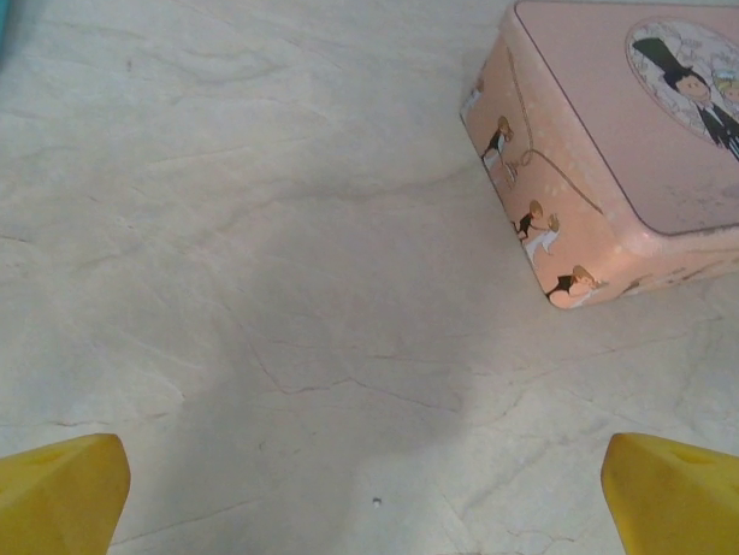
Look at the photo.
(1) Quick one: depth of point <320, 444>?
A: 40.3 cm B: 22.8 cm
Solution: B
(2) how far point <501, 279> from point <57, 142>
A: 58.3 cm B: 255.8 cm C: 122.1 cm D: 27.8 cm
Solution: D
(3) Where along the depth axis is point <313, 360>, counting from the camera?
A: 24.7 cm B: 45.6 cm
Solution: A
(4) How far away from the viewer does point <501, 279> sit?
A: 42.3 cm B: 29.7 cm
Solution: B
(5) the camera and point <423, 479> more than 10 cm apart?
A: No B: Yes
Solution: B
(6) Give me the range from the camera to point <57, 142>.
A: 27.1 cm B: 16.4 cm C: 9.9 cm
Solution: A
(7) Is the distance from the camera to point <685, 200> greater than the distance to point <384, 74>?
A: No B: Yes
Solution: A
